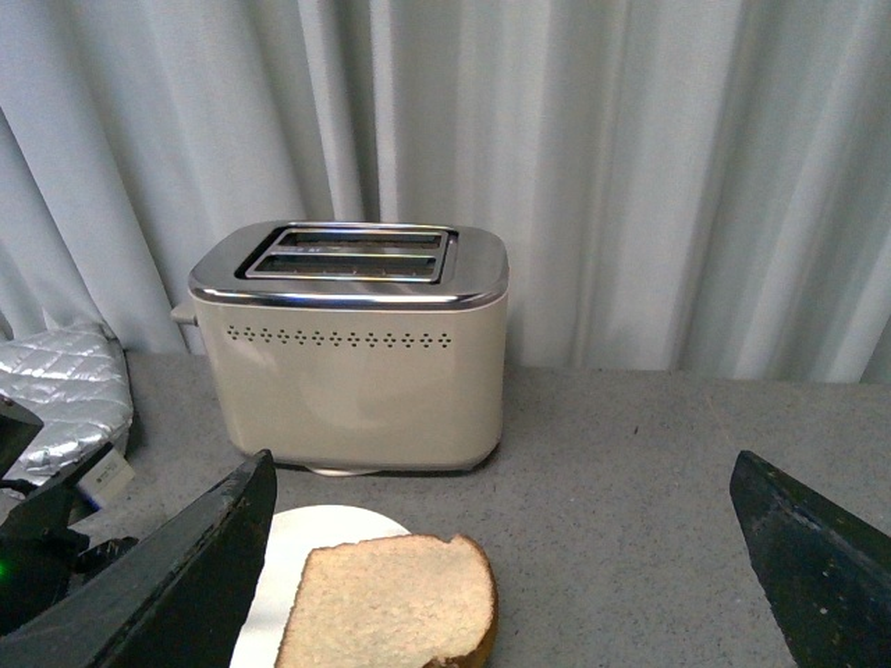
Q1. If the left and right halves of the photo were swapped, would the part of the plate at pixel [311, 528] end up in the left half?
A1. No

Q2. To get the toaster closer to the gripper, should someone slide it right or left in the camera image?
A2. Right

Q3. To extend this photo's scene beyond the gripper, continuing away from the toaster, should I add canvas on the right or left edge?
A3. Right

